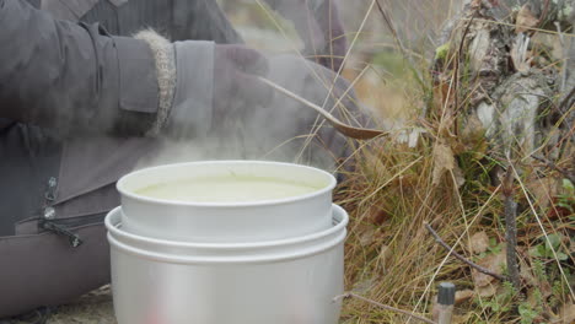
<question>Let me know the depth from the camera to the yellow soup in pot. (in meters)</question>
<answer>about 0.982 m</answer>
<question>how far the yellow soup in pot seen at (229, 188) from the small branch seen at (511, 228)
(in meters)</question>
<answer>about 0.257 m</answer>
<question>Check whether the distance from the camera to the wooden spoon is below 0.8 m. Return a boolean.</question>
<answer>false</answer>
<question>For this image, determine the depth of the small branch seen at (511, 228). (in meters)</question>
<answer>about 0.964 m</answer>
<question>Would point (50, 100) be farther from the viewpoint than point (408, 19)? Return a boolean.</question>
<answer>false</answer>
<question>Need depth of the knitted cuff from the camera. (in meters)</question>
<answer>about 1.063 m</answer>
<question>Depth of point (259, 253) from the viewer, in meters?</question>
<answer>about 0.866 m</answer>
